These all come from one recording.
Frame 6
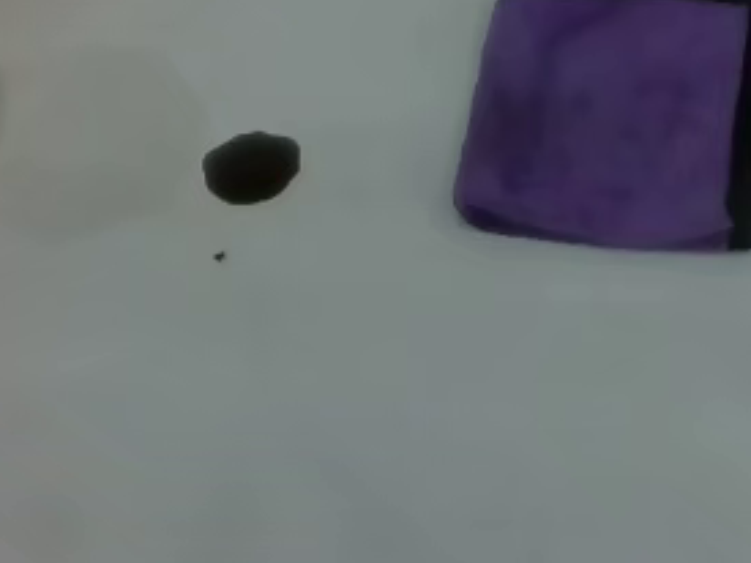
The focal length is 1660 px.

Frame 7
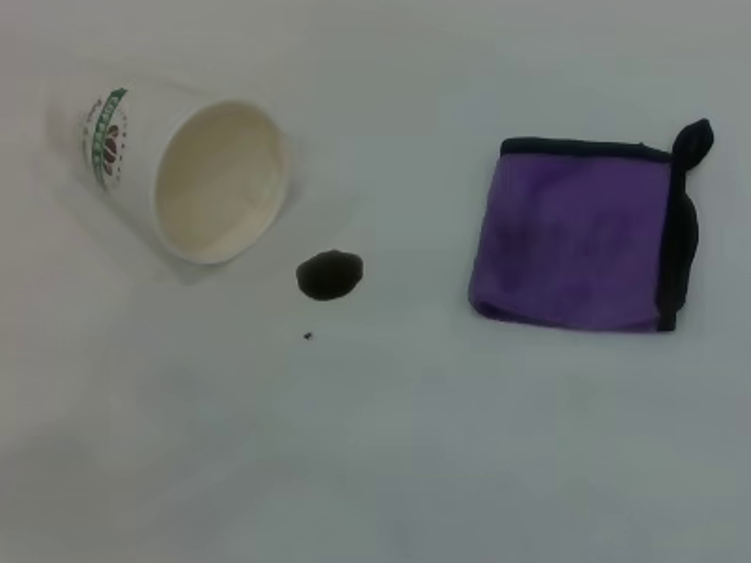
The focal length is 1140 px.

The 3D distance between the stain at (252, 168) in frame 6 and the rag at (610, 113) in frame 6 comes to 13 centimetres.
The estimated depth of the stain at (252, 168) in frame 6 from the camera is 61 centimetres.
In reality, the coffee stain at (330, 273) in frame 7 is 4 centimetres wide.
